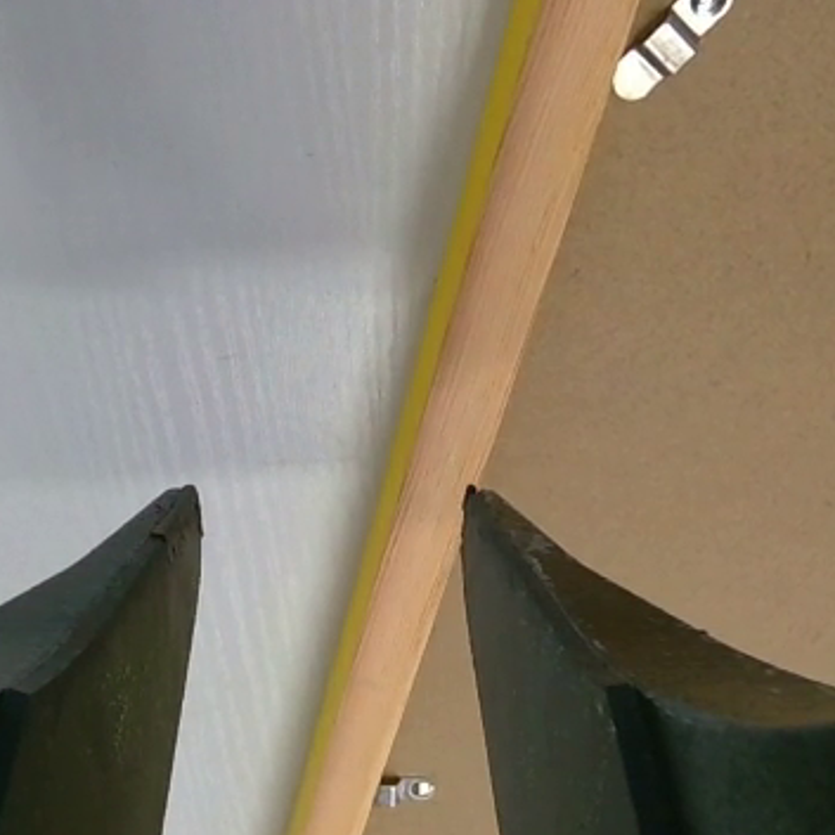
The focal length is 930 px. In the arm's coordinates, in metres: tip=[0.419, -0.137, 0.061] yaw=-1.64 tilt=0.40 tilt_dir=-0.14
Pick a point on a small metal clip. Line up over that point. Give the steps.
Small metal clip: at (703, 3)
Going straight down, the gripper lands at: (325, 374)
Error right in the picture: about 0.065 m
Error up in the picture: about 0.071 m
Picture right, in the arm's axes = (cos(yaw), sin(yaw)) = (cos(-1.64), sin(-1.64)) = (-0.069, -0.998)
Picture up, in the arm's axes = (-sin(yaw), cos(yaw)) = (0.998, -0.069)
Move = error right * picture right + error up * picture up = 0.065 * (-0.069, -0.998) + 0.071 * (0.998, -0.069) = (0.066, -0.070) m
Target = tip + move = (0.419, -0.137) + (0.066, -0.070) = (0.485, -0.207) m
Length of the move = sqrt(0.066^2 + (-0.070)^2) = 0.096 m
Lined up before moving (within 0.02 m)? 0.096 >= 0.02, so no
